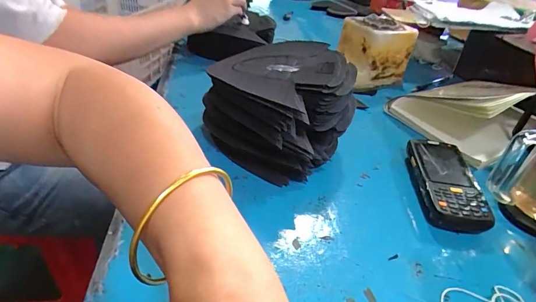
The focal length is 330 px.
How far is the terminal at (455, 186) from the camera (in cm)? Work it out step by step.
Edge pixels: (419, 139), (467, 233)
True span ≈ 13.5 cm
Span in pixels = √((467 - 419)² + (233 - 139)²) = 106 px
Distance = focal length · true span / span in pixels = 330 · 13.5 / 106 = 42.0 cm
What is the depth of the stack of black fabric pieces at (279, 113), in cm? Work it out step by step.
Edge pixels: (203, 113), (354, 113)
True span ≈ 20.3 cm
Span in pixels = 354 - 203 = 151 px
Distance = focal length · true span / span in pixels = 330 · 20.3 / 151 = 44.4 cm
